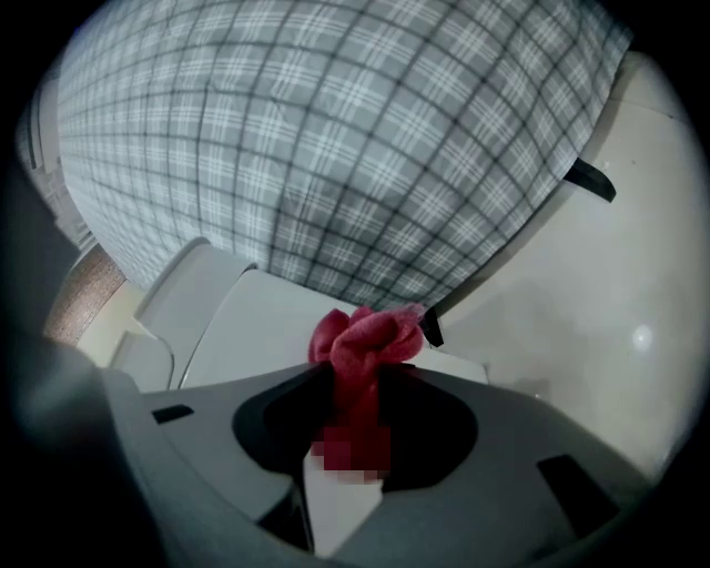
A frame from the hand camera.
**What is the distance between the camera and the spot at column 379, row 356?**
0.101 m

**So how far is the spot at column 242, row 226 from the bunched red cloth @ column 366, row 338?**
0.290 m

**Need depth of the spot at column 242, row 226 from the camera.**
0.255 m

